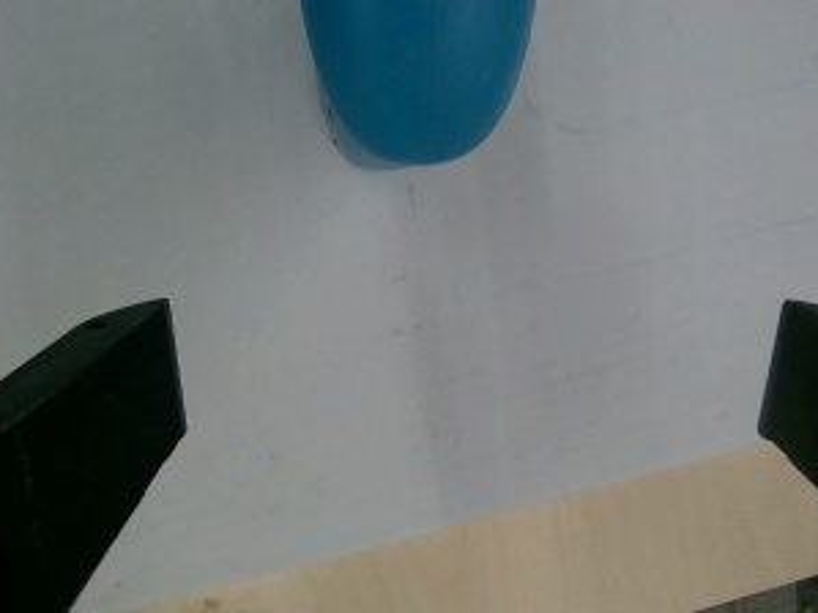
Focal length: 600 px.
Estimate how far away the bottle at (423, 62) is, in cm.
13.4
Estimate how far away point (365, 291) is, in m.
0.29
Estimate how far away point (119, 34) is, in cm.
26.0
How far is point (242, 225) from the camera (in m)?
0.28
